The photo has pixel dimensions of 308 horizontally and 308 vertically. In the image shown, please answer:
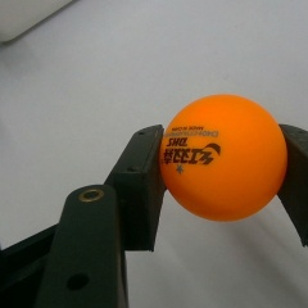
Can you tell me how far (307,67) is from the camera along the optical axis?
164mm

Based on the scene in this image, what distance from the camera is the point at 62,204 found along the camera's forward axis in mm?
174

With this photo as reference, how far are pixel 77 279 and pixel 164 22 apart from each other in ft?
0.729

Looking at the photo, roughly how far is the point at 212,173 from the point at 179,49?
15.9 centimetres

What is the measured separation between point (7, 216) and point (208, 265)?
0.413 feet

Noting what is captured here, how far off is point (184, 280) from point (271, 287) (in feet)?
0.129

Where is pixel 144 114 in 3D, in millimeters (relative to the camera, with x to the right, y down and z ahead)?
(-5, -26, 187)

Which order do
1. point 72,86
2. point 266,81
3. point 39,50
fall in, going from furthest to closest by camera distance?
point 39,50, point 72,86, point 266,81

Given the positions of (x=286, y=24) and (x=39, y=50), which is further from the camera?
(x=39, y=50)

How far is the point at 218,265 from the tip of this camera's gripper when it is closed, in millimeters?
49

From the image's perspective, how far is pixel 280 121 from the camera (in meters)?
0.152

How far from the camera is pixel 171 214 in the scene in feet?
0.482

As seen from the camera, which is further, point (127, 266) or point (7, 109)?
point (7, 109)

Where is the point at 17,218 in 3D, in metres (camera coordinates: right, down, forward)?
(-0.079, 0.038, 0.180)

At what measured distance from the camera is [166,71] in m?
0.201

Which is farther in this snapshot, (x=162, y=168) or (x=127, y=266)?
(x=127, y=266)

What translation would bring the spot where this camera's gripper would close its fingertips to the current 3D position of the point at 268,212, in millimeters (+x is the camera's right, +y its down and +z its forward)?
(29, 22, 21)

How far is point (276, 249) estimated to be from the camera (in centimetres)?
12.1

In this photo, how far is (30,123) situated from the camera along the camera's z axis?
220mm

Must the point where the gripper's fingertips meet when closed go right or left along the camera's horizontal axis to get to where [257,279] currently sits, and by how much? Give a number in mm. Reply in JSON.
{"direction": "right", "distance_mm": 19}

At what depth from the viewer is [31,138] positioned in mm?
212

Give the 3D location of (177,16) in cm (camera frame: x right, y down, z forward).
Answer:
(2.0, -11.4, 22.9)

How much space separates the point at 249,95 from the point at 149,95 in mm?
68

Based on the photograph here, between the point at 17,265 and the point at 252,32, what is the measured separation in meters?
0.197

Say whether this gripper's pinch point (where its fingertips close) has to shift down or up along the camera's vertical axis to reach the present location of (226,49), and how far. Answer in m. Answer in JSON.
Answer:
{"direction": "up", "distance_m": 0.081}

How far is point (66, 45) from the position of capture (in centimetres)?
25.8

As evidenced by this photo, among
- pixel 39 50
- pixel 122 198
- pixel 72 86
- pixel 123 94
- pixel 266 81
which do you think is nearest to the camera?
pixel 122 198
